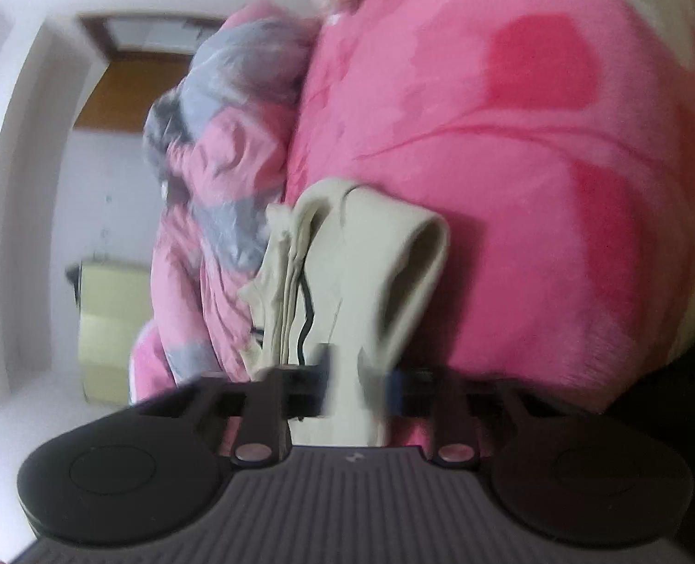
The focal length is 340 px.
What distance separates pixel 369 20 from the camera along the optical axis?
0.26 meters

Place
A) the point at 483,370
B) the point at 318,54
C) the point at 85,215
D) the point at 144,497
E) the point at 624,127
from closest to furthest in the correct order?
the point at 144,497 < the point at 624,127 < the point at 483,370 < the point at 318,54 < the point at 85,215

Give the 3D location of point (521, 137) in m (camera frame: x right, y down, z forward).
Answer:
(0.057, -0.047, 0.095)

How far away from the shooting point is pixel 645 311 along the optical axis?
70 millimetres

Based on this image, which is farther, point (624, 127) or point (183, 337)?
point (183, 337)

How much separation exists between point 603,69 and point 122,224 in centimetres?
293.2

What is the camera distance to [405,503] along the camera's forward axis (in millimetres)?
46

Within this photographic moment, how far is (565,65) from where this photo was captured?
78mm

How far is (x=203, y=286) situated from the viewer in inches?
32.57

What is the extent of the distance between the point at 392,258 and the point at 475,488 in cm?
7.9

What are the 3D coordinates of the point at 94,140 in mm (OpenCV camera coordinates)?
(-2064, -1133, 2049)

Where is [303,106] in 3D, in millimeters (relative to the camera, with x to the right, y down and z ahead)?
(-80, -317, 560)

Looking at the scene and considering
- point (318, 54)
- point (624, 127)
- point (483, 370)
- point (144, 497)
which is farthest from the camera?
point (318, 54)

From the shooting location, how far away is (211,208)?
63.7 centimetres

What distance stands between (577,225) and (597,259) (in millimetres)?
12

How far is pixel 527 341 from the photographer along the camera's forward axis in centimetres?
9.4

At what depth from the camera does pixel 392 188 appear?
0.549ft

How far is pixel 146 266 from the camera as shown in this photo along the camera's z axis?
2283 millimetres

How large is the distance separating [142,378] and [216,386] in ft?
3.00

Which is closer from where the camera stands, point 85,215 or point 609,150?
point 609,150

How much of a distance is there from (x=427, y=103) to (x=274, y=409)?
14.3cm

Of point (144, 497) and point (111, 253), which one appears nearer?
point (144, 497)

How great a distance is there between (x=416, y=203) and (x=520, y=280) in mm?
61
